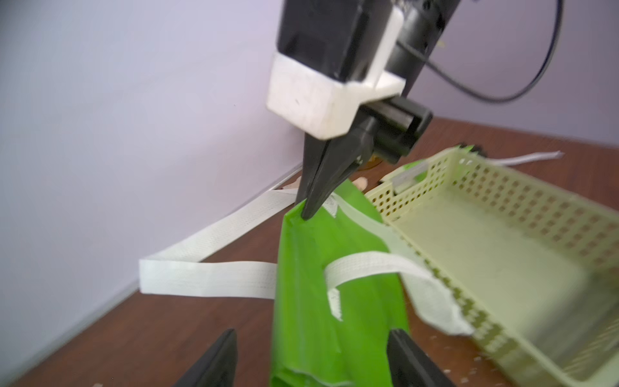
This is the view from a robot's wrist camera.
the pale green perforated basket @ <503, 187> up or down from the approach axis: down
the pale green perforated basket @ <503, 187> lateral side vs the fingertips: right
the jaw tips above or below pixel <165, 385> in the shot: above
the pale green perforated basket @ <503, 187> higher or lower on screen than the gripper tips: higher
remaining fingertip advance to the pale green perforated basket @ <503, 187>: 26.5 centimetres
